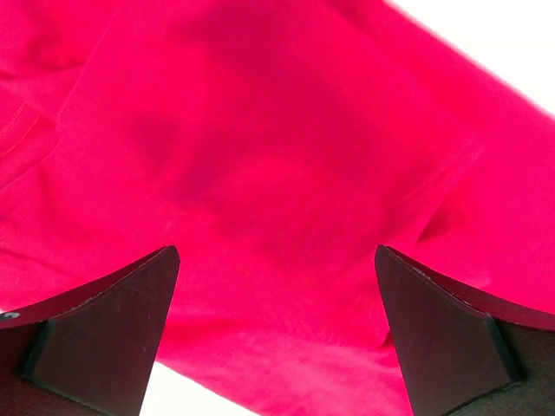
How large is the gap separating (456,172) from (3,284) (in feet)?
0.807

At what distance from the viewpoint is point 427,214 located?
16.2 centimetres

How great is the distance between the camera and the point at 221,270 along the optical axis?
0.176m

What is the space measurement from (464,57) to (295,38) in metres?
0.074

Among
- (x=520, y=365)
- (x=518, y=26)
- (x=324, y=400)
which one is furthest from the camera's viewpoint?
(x=324, y=400)

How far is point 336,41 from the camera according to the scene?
14.2 centimetres

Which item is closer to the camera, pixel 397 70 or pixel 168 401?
pixel 397 70

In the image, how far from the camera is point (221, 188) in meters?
0.165

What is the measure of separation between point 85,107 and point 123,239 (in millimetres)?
67

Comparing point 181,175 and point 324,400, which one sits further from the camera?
point 324,400

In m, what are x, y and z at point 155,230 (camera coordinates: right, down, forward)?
(-0.063, 0.008, 0.174)

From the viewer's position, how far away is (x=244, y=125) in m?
0.156

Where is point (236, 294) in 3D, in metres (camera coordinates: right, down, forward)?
(-0.023, 0.042, 0.178)

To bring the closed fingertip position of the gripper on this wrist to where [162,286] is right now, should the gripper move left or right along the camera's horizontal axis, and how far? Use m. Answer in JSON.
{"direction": "left", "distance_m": 0.043}

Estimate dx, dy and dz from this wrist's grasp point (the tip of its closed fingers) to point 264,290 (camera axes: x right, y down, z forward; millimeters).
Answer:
(-6, 23, 27)

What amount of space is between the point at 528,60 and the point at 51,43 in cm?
20.7

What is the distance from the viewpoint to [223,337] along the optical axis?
0.186m

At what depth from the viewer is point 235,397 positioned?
0.650 ft

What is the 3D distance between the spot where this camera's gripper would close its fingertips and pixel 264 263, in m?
0.025

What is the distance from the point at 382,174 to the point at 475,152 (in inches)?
1.69

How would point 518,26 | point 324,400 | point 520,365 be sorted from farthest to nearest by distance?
1. point 324,400
2. point 518,26
3. point 520,365

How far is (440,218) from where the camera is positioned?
0.162 metres

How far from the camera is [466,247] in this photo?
0.164 meters

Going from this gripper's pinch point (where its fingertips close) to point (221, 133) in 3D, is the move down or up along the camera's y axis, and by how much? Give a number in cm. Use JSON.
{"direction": "up", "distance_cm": 5.4}

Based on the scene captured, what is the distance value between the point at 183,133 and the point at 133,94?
0.027 metres

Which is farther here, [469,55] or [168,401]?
[168,401]

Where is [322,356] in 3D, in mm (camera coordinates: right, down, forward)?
(23, 78, 184)
